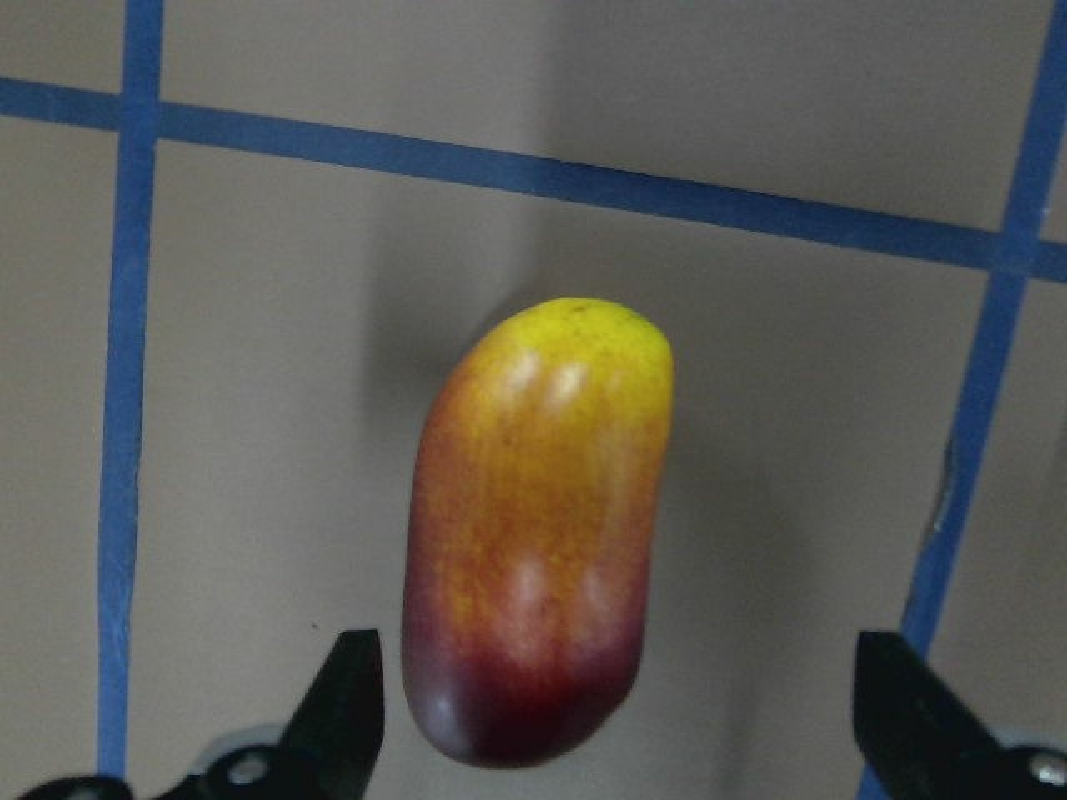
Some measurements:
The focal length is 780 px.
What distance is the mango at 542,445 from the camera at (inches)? approximately 6.6 in
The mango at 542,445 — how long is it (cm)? approximately 11.2 cm
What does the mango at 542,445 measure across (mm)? approximately 56 mm
